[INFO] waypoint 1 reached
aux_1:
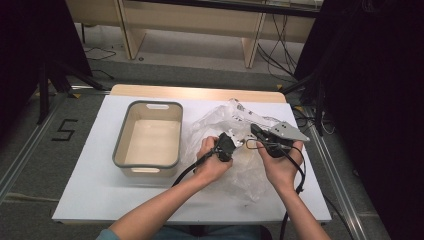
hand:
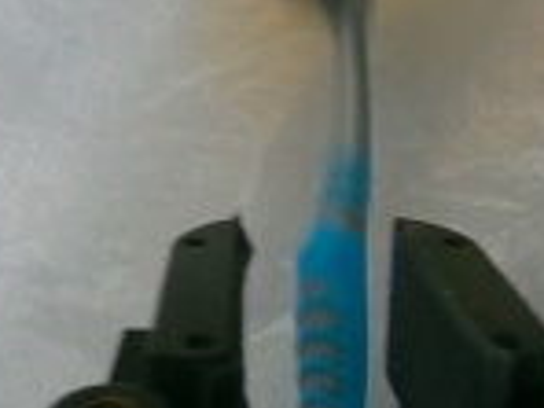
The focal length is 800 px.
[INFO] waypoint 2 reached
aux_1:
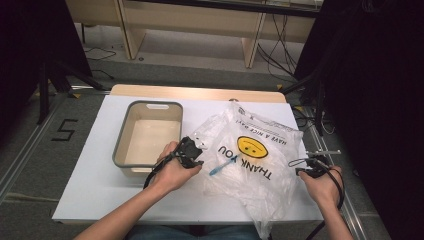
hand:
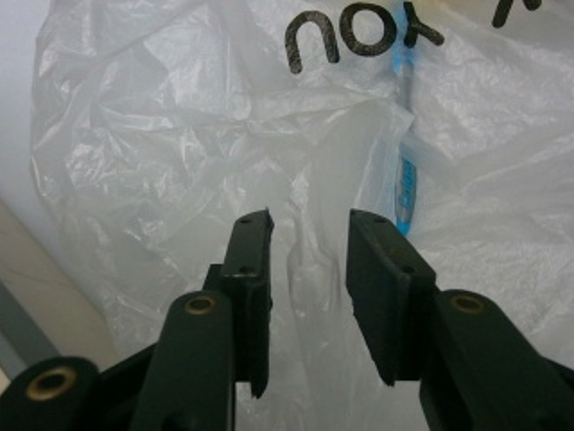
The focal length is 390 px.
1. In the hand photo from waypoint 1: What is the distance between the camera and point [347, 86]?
Looks like 6 inches.
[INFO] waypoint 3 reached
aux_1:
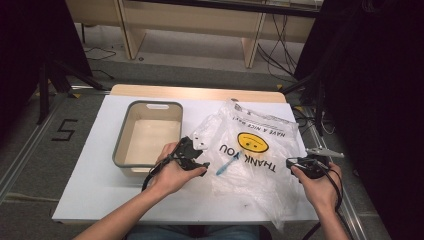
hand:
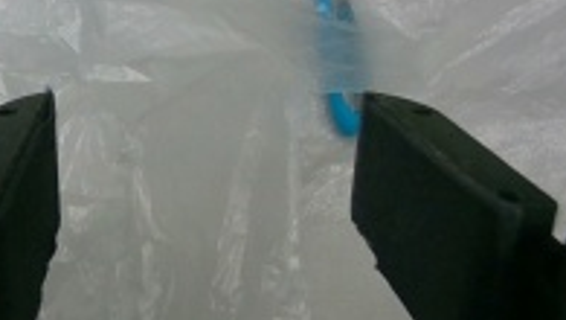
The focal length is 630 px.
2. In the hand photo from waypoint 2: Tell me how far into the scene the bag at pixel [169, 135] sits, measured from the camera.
It's about 8 inches away.
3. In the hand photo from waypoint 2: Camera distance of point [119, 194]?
The depth is 7 inches.
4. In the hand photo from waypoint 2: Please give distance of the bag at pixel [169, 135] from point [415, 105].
~5 inches
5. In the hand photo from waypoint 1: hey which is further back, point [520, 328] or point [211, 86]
Probably point [211, 86].
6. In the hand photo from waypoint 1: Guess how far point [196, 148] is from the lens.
The camera is 7 inches from point [196, 148].
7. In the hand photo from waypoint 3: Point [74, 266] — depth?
Looks like 7 inches.
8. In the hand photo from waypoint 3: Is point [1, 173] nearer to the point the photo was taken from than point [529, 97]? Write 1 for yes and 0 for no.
1
